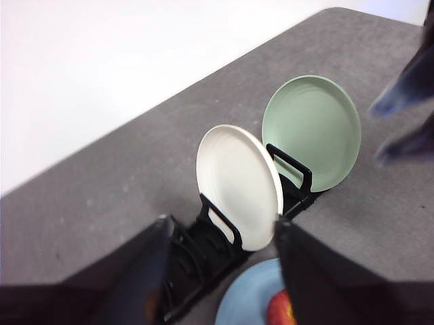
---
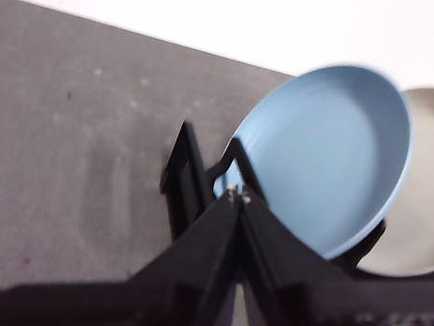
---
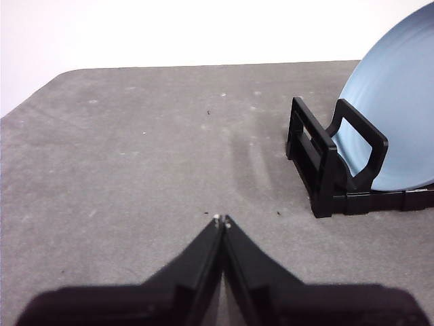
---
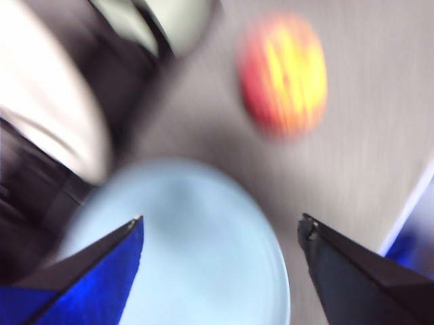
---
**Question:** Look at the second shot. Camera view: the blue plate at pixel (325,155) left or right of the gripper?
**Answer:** right

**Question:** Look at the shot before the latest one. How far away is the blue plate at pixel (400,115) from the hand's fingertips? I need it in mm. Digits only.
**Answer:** 287

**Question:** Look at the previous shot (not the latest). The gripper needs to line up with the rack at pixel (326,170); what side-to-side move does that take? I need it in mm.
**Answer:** right: 93

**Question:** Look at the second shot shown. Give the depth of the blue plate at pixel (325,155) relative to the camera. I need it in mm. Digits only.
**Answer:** 400

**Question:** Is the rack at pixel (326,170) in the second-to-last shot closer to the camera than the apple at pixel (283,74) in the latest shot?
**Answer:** No

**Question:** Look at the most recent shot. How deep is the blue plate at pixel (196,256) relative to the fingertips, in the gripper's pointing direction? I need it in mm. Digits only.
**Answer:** 107

